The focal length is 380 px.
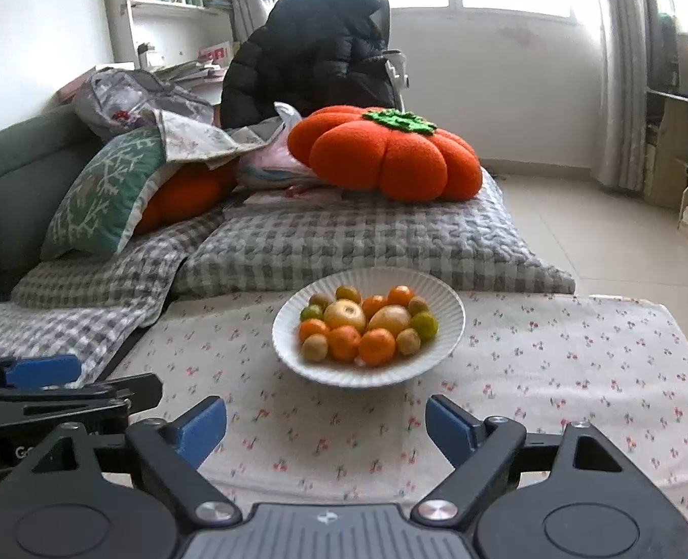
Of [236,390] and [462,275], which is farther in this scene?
[462,275]

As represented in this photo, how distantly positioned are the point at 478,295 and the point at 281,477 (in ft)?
1.119

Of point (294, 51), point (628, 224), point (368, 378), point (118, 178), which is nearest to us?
point (368, 378)

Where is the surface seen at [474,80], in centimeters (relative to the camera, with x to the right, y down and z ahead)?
(82.2, -125.8, 202.5)

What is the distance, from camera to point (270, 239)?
577mm

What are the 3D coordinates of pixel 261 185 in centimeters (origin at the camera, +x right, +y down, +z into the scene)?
(-17.3, -20.2, 77.0)

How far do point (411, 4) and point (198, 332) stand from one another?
2420 millimetres

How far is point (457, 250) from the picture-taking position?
1.680 feet

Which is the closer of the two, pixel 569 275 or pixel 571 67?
pixel 569 275

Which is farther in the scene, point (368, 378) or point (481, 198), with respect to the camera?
point (481, 198)

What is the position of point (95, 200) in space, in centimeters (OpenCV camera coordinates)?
(-46.5, -16.1, 59.0)

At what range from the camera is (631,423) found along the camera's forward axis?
10.92 inches

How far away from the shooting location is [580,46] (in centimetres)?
167.5

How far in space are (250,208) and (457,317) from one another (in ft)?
1.493

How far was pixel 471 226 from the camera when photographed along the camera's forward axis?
1.782ft

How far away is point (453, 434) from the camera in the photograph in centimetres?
10.3

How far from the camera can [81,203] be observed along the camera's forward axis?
602 millimetres

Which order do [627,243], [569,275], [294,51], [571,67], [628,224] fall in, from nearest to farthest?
[569,275] < [294,51] < [627,243] < [628,224] < [571,67]

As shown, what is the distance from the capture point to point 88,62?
111.6 centimetres

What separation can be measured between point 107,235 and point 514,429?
0.687 meters

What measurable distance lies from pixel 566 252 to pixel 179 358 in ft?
4.678

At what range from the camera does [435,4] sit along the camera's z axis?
1.868 metres

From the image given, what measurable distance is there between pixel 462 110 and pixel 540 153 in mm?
577
